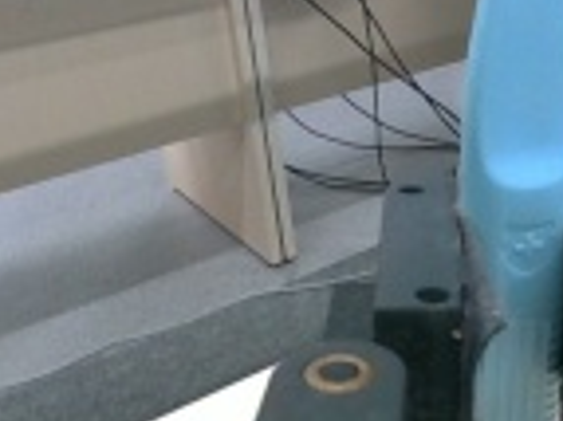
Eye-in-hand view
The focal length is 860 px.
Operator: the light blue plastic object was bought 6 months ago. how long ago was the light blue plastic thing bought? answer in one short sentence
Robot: it was bought 6 months ago.
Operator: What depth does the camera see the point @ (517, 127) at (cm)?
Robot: 8
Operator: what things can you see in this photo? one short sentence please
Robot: there's a beige panel with an upright support, some thin black wires, a light blue plastic object, dark grey parts with holes and a grey surface.
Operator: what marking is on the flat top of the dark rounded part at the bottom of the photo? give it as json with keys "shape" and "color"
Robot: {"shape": "ring", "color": "tan"}
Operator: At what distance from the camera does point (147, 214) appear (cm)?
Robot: 229
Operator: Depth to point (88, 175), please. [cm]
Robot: 258
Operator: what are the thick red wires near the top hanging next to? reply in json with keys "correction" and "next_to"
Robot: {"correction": "the wires are thin and black, not thick and red", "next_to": "the beige upright support"}
